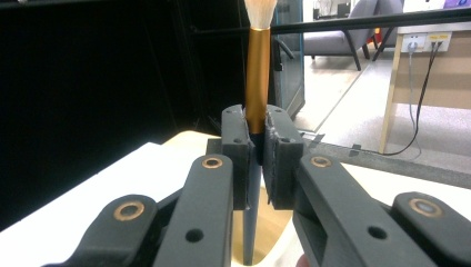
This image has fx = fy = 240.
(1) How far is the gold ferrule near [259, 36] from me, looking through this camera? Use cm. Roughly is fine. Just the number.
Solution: 9
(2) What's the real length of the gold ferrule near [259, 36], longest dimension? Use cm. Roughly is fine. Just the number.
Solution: 4
